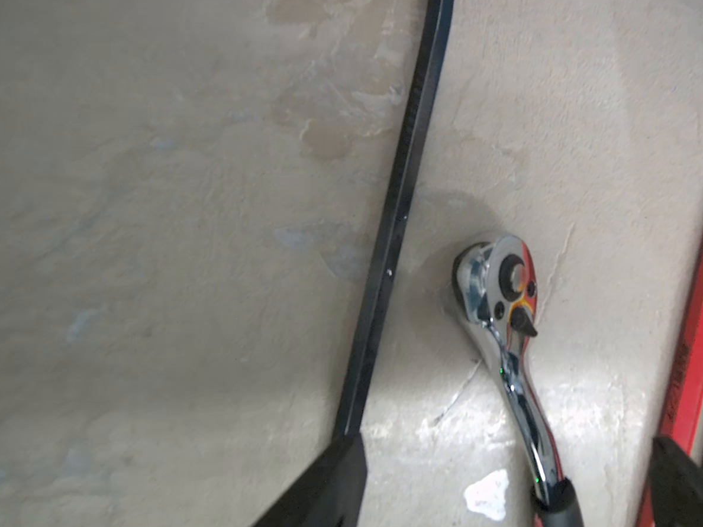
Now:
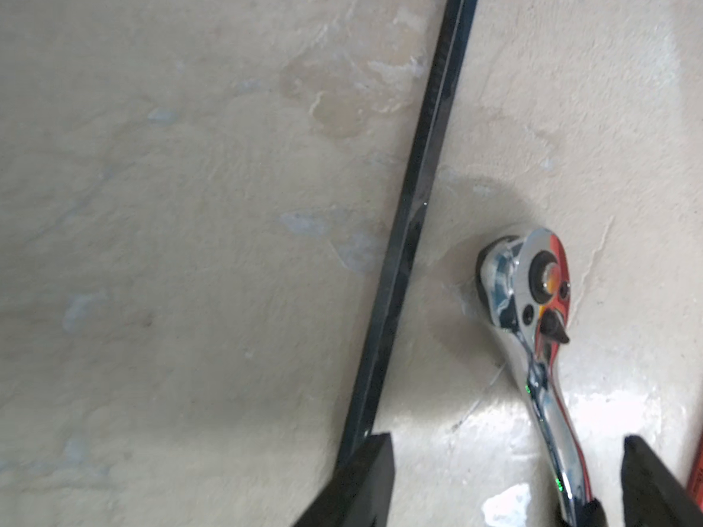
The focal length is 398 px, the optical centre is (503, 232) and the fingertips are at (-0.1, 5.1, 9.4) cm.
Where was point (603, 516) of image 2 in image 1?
[573, 493]
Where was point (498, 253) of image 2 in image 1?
[472, 258]
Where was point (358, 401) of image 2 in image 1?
[348, 397]
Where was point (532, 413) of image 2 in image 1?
[507, 403]
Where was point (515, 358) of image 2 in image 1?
[489, 352]
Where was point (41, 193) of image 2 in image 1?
[48, 216]
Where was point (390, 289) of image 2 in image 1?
[375, 294]
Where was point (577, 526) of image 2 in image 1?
[549, 503]
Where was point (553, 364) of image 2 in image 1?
[524, 356]
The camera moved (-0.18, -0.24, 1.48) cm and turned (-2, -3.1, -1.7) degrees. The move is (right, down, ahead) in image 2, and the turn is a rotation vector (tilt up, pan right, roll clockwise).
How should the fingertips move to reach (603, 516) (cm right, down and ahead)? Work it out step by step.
Same point in image 1: (573, 493)
Lens distortion: small
With the camera's turn undone = (573, 493) rotated by (2, 3.1, 1.7) degrees = (586, 478)
Shift in y = 478 - 516 = -38 px
Pixels from centre = 478 - 232 = 246 px
Depth = (focal length * move down - pixels from centre * move ahead) / shift = (398 * (-0.24) - 246 * 1.48) / (-38) = (-95.52 - 364.08) / (-38) = -459.6 / (-38) = 12.1 cm
Right of the camera ≈ 3.1 cm
Down from the camera ≈ 8.1 cm
Offset = (right, down, depth) - fingertips = (3.1, 8.1, 12.1) - (-0.1, 5.1, 9.4) = (3.2, 3.0, 2.7) cm
Would the fingertips close on that exact spot? no
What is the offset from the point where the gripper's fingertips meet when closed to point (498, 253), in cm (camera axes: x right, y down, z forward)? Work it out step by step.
Same point in image 1: (472, 258)
Lens distortion: small
With the camera's turn undone = (472, 258) rotated by (2, 3.1, 1.7) degrees = (493, 243)
Shift in y = 243 - 253 = -10 px
Pixels from centre = 243 - 232 = 11 px
Depth = (focal length * move down - pixels from centre * move ahead) / shift = (398 * (-0.24) - 11 * 1.48) / (-10) = (-95.52 - 16.28) / (-10) = -111.8 / (-10) = 11.2 cm
Right of the camera = (x - centre x) * depth / focal length = (498 - 503) * 11.2 / 398 = -0.1 cm
Down from the camera = (y - centre y) * depth / focal length = (253 - 232) * 11.2 / 398 = 0.6 cm
Offset = (right, down, depth) - fingertips = (-0.1, 0.6, 11.2) - (-0.1, 5.1, 9.4) = (0.0, -4.5, 1.8) cm
Would the fingertips close on that exact spot? no
